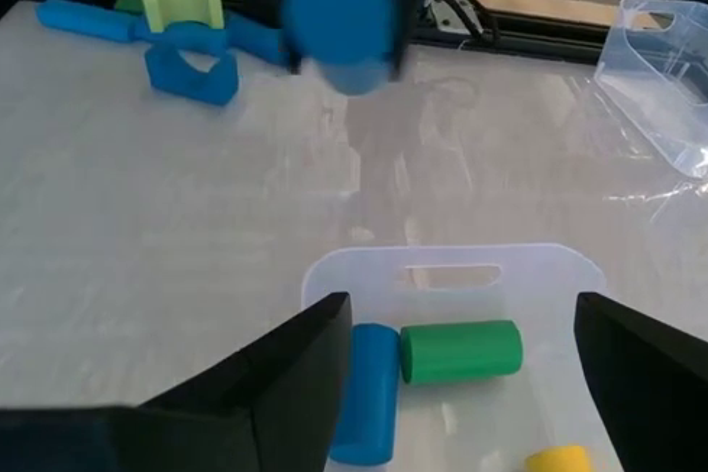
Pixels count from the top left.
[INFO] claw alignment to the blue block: 3.4 centimeters to the left; 8.5 centimeters down
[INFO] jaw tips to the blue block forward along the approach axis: 8.0 centimeters
